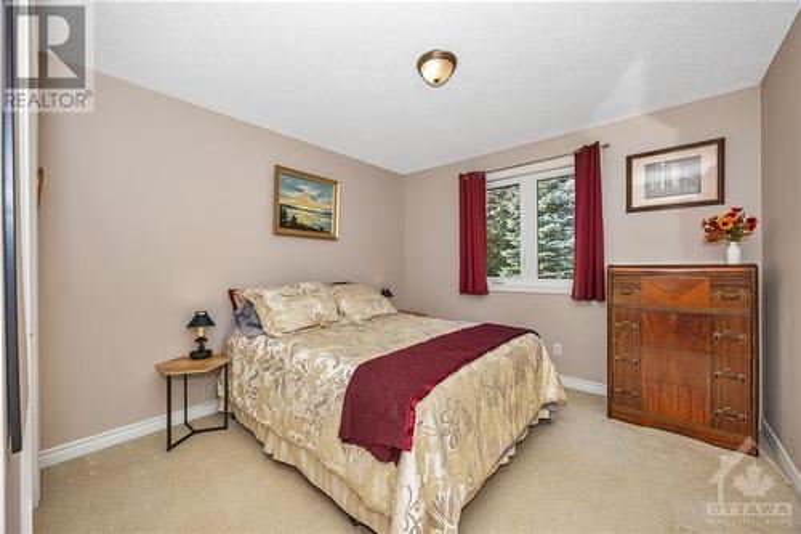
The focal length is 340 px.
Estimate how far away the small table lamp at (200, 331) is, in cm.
248.4
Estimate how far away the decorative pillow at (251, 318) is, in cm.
264.0
